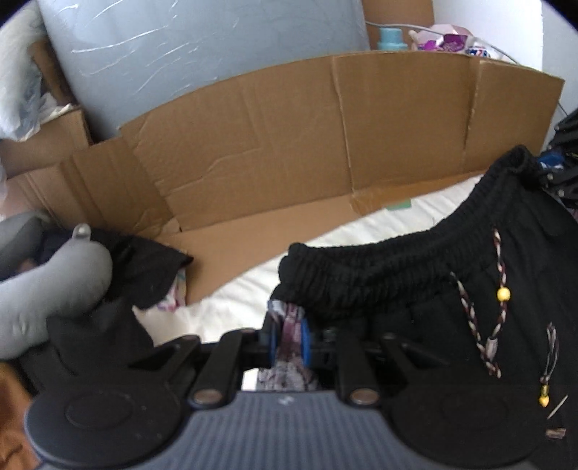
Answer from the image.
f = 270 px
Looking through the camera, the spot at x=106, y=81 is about 10.5 inches away.
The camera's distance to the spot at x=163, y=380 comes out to 2.4 inches.
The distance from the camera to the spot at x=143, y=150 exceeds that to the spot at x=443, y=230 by 6.4 inches.
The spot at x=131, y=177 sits 14.5 inches from the camera.
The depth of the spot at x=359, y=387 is 2.4 inches.
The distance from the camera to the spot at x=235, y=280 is 12.4 inches.
